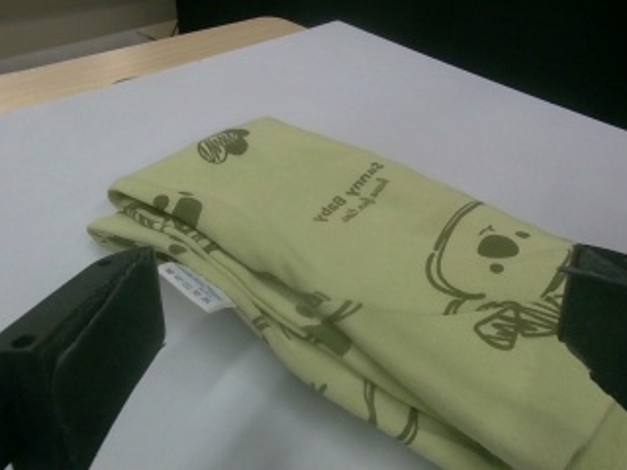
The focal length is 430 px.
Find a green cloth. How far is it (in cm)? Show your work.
Position in the image: (394, 286)
Edge pixels: (122, 178), (614, 403)
Size in pixels = √((614 - 122)² + (403 - 178)²) = 541 px
True size ≈ 21.6 cm
Depth = focal length × true size / size in pixels = 430 × 21.6 / 541 = 17.2 cm
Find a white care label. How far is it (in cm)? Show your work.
Position in the image: (198, 288)
Edge pixels: (165, 265), (223, 308)
Size in pixels = √((223 - 165)² + (308 - 265)²) = 72 px
True size ≈ 2.6 cm
Depth = focal length × true size / size in pixels = 430 × 2.6 / 72 = 15.5 cm
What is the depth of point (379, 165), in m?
0.22
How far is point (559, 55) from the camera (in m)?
0.61
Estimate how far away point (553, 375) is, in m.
0.14
